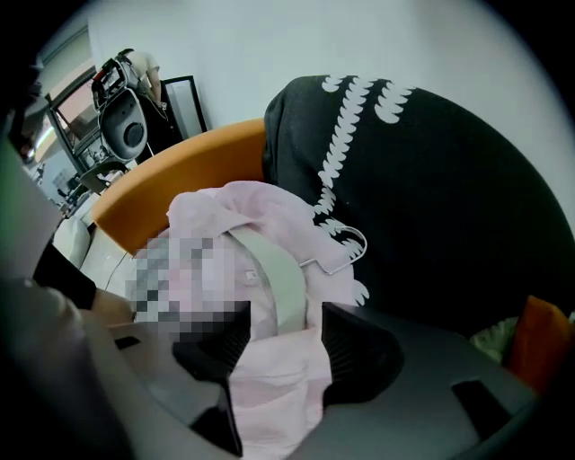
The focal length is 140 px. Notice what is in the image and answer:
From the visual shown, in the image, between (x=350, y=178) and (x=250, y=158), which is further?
(x=250, y=158)

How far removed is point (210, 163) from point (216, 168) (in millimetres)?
18

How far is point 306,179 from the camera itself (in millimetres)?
308

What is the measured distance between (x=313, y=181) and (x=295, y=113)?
173 millimetres

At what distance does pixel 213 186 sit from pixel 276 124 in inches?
9.29

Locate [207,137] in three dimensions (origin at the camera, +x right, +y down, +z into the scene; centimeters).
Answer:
(-19.2, -23.1, 26.0)

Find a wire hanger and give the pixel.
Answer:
(365,246)

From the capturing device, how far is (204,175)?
29.9 centimetres

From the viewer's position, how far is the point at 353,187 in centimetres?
21.6

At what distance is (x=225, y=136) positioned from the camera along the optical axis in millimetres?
276

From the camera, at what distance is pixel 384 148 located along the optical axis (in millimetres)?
155

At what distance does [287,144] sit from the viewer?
311mm

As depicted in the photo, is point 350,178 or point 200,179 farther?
point 200,179

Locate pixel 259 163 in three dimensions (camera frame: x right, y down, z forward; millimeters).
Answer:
(-82, -200, 367)

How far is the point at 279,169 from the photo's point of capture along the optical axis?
0.363m

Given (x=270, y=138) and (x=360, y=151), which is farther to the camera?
(x=270, y=138)

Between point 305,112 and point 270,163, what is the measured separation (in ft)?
0.556

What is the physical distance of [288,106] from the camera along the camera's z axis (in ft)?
0.862
